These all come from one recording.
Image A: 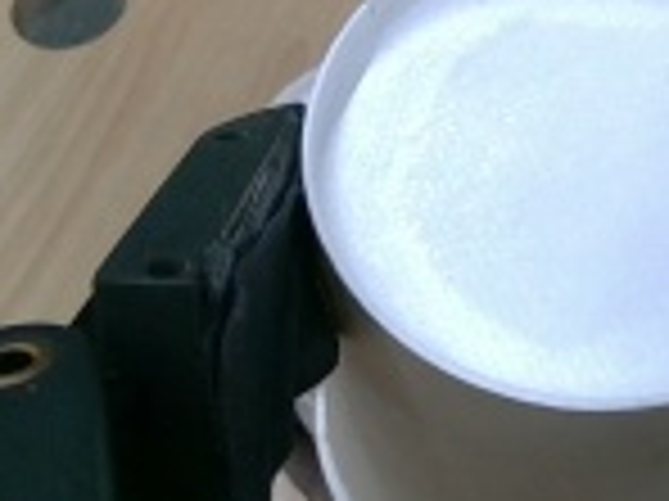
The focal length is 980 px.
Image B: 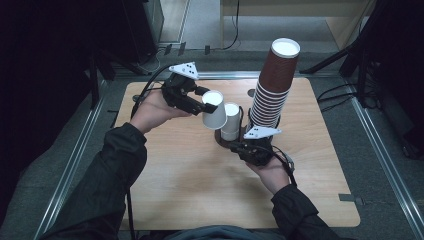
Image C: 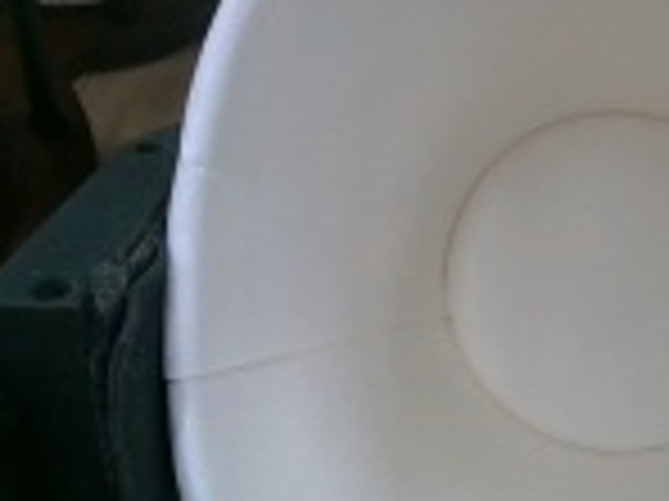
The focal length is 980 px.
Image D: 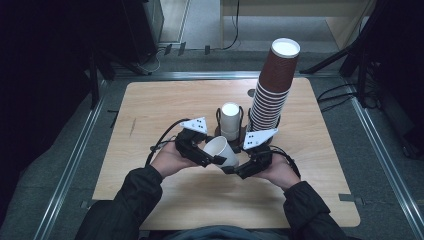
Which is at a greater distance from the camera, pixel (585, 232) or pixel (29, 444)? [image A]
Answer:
Pixel (585, 232) is farther.
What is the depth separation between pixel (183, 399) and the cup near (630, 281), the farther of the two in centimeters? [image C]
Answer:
Something like 2.5cm.
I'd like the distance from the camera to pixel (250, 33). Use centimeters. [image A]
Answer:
Around 42.6cm.
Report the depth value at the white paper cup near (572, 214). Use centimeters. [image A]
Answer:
9.2cm, roughly.
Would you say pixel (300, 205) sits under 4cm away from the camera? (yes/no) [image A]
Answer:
No.
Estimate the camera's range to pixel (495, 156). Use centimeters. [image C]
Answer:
Looks like 10.2cm.
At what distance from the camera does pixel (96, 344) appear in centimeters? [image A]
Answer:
Roughly 7.7cm.
